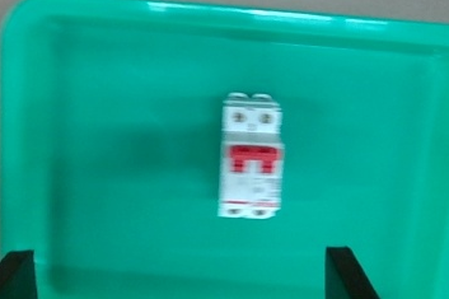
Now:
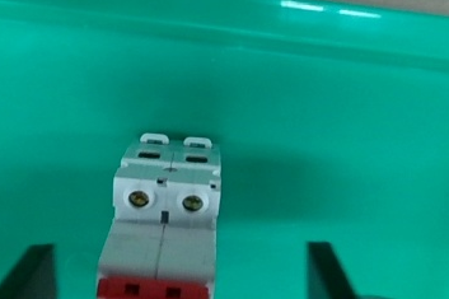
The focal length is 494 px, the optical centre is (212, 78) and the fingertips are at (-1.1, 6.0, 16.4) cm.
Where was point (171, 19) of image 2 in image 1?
[252, 26]
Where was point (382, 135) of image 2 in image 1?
[365, 89]
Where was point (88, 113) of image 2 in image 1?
[200, 81]
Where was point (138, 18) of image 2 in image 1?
[235, 26]
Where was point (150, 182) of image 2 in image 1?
[243, 108]
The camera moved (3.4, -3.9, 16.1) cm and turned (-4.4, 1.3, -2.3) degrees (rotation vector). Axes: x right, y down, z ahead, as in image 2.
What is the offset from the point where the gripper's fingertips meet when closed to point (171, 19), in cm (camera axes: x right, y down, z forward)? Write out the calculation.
Same point in image 1: (252, 26)
Lens distortion: small
Corrected for the turn = (252, 26) rotated by (4.4, -1.3, 2.3) degrees = (244, -11)
Parallax in x = 244 - 171 = 73 px
Pixels from centre = 244 - 212 = 32 px
Depth = (focal length · move right - pixels from centre · move ahead) / parallax = (494 · 3.4 - 32 · 16.1) / 73 = (1679.6 - 515.2) / 73 = 1164.4 / 73 = 16.0 cm
Right of the camera = (x - centre x) · depth / focal length = (171 - 212) · 16.0 / 494 = -1.3 cm
Down from the camera = (y - centre y) · depth / focal length = (19 - 78) · 16.0 / 494 = -1.9 cm
From the fingertips = (right, down, depth) - fingertips = (-1.3, -1.9, 16.0) - (-1.1, 6.0, 16.4) = (-0.2, -7.9, -0.4) cm
Would closing now pinch that exact spot? no
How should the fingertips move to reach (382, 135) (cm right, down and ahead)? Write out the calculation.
Same point in image 1: (365, 89)
Lens distortion: small
Corrected for the turn = (365, 89) rotated by (4.4, -1.3, 2.3) degrees = (353, 57)
Parallax in y = 57 - 135 = -78 px
Pixels from centre = 57 - 78 = -21 px
Depth = (focal length · move down - pixels from centre · move ahead) / parallax = (494 · (-3.9) - (-21) · 16.1) / (-78) = (-1926.6 - (-338.1)) / (-78) = -1588.5 / (-78) = 20.4 cm
Right of the camera = (x - centre x) · depth / focal length = (382 - 212) · 20.4 / 494 = 7.0 cm
Down from the camera = (y - centre y) · depth / focal length = (135 - 78) · 20.4 / 494 = 2.4 cm
From the fingertips = (right, down, depth) - fingertips = (7.0, 2.4, 20.4) - (-1.1, 6.0, 16.4) = (8.1, -3.6, 4.0) cm
Would closing now pinch that exact spot? no
